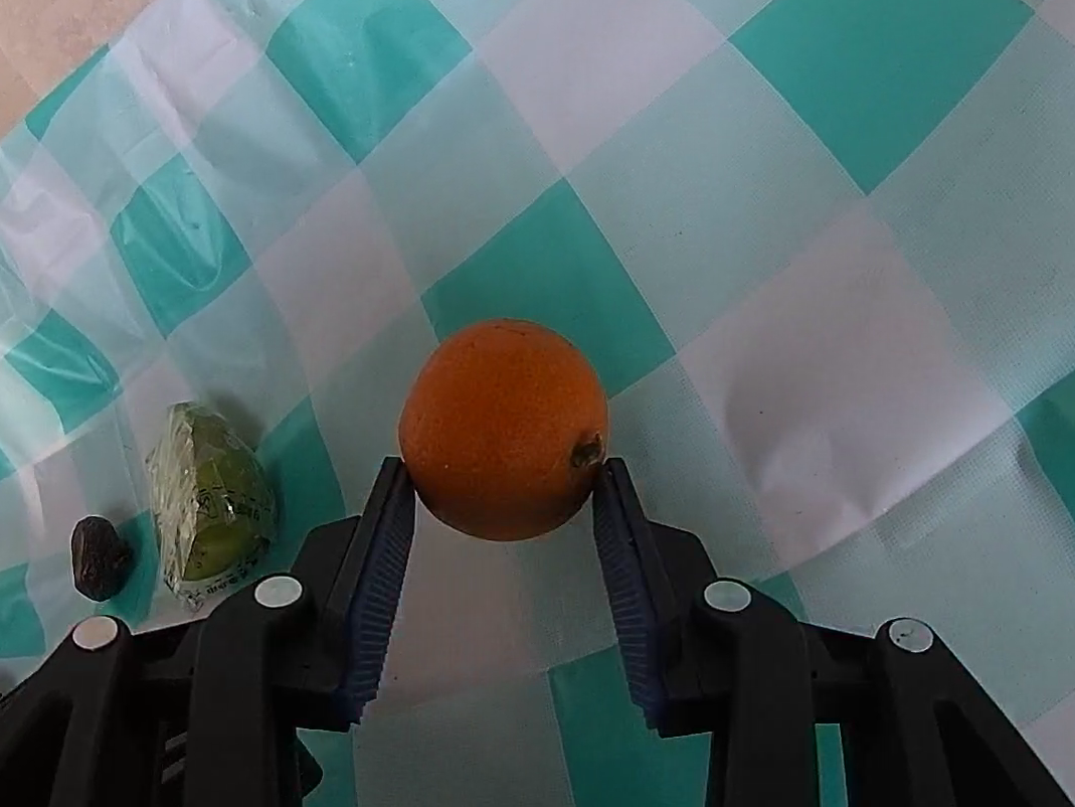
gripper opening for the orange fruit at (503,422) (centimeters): 4
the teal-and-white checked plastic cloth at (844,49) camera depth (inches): 4
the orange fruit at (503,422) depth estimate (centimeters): 11
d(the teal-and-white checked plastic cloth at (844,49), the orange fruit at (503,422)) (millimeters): 108
